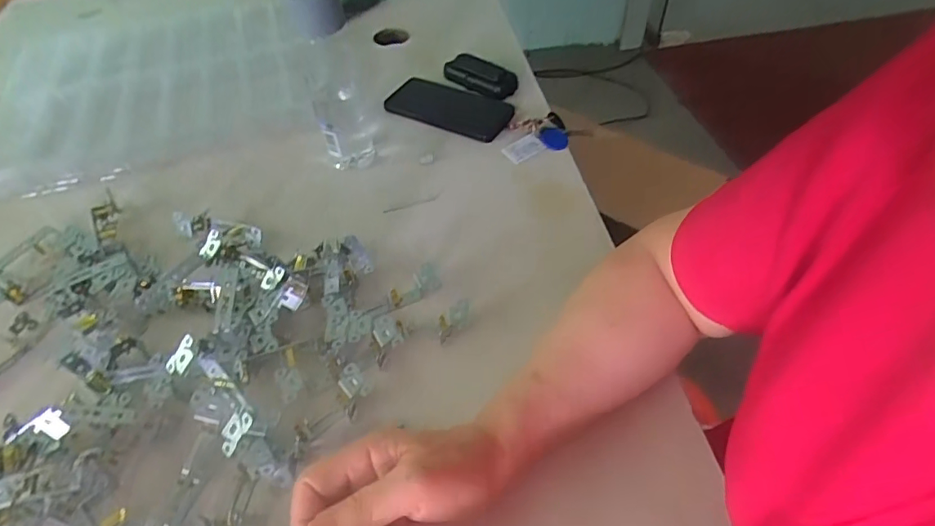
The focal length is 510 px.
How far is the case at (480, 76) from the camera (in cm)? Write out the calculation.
Opposite edges: (445, 63), (517, 89)
Actual size ≈ 10.3 cm
Size in pixels = √((517 − 445)² + (89 − 63)²) = 77 px
Depth = focal length × actual size ÷ size in pixels = 510 × 10.3 ÷ 77 = 68.2 cm
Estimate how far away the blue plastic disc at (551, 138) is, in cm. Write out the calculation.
Opposite edges: (538, 138), (568, 138)
Actual size ≈ 3.7 cm
Size in pixels = 568 − 538 = 30 px
Depth = focal length × actual size ÷ size in pixels = 510 × 3.7 ÷ 30 = 62.9 cm
